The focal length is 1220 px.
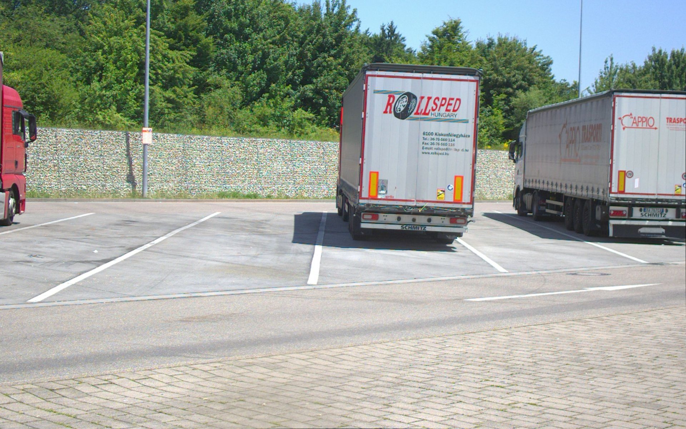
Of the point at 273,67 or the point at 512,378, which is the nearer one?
the point at 512,378

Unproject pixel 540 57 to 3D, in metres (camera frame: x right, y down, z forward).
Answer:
(11.89, -9.04, 72.82)

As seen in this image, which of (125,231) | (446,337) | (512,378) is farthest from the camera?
(125,231)

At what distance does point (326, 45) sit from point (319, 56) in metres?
0.71

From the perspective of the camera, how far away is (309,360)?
30.9 ft

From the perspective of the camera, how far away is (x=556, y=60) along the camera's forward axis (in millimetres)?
73351

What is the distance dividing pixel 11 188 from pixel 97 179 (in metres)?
17.8

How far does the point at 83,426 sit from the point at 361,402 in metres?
1.86

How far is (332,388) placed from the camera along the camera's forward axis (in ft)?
27.9

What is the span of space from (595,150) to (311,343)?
25.1 meters

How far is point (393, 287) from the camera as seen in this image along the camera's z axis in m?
18.6

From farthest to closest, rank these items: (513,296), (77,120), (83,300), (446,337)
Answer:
(77,120)
(513,296)
(83,300)
(446,337)

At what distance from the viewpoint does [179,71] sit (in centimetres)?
5308

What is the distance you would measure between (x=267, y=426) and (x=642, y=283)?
1397 centimetres

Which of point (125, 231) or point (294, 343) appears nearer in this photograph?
point (294, 343)

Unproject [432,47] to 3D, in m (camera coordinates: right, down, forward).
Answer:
(5.35, -9.44, 71.43)

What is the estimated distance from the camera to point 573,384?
8858mm

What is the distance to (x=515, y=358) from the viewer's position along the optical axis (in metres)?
10.0

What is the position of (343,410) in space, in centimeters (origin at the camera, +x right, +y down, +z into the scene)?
(2, 125, 773)

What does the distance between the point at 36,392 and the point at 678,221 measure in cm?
2654

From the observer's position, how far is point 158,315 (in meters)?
14.2

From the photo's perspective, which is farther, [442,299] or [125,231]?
[125,231]

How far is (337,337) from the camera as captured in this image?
11.9m
